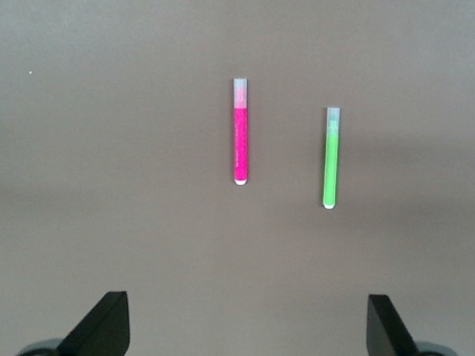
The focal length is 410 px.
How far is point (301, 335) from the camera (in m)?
0.583
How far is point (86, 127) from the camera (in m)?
0.494
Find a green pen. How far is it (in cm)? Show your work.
Position in the image: (333, 110)
Edges: (328, 208), (333, 107)
Span in the image = sqrt((333 - 328)**2 + (208 - 107)**2) = 101 px
Real span ~ 13.2 cm
Distance = focal length * real span / span in the image = 410 * 13.2 / 101 = 53.6 cm
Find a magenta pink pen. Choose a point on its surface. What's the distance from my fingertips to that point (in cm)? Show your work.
Where the fingertips would meet: pixel (252, 305), depth ~ 16.4 cm
Magenta pink pen: pixel (240, 82), depth ~ 49.1 cm
Ahead = object depth - fingertip depth = 49.1 - 16.4 = 32.7 cm
Right of the fingertips ~ -3.6 cm
Down from the fingertips ~ -15.0 cm
Distance = sqrt(ahead**2 + right**2 + down**2) = sqrt(32.7**2 + (-3.6)**2 + (-15.0)**2) = 36.2 cm
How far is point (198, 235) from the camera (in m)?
0.538
